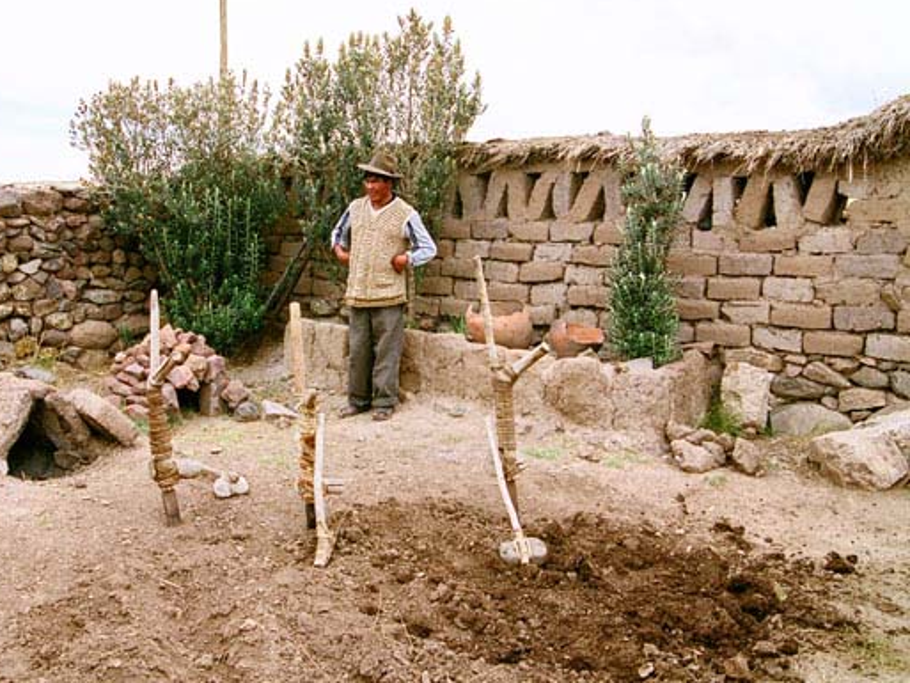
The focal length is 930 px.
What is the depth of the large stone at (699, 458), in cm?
611.7
